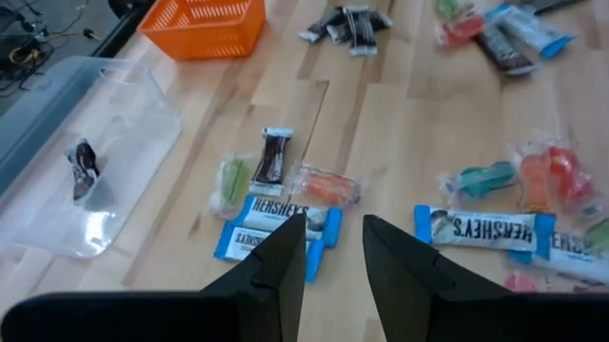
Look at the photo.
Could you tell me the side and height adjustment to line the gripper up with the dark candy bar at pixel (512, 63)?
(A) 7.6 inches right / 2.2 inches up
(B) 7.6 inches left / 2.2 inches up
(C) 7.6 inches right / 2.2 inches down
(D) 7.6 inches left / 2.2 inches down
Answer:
(A)
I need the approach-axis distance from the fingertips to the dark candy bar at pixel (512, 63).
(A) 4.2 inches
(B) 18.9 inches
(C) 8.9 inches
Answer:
(C)
